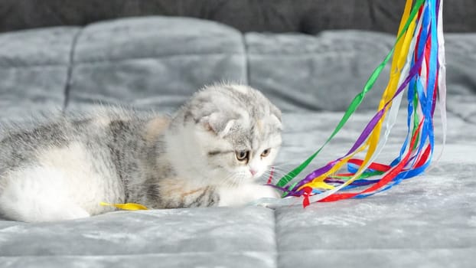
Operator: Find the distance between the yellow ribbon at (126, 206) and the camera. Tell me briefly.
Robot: Looks like 84.7 centimeters.
